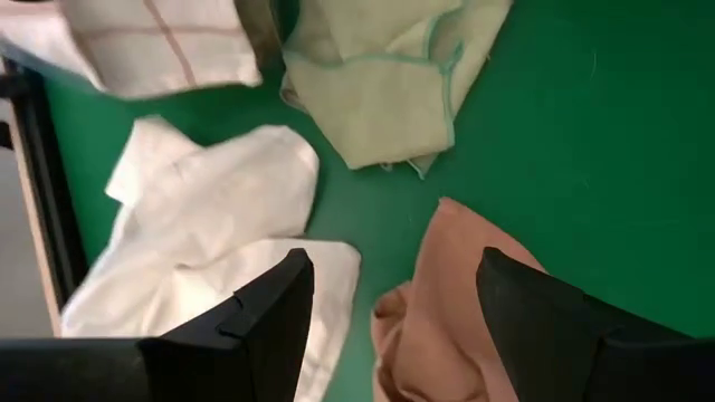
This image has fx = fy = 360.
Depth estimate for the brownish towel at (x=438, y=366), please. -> 28 centimeters
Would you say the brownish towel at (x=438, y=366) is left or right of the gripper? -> Right
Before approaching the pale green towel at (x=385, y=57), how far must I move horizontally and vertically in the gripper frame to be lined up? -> 1 centimeter right, then 7 centimeters up
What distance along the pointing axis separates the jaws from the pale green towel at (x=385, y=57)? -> 23 centimeters
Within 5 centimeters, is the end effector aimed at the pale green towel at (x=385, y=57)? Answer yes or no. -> No
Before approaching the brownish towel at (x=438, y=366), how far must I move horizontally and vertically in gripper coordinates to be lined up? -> 5 centimeters right, 16 centimeters down
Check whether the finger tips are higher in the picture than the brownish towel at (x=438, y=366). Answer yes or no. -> Yes
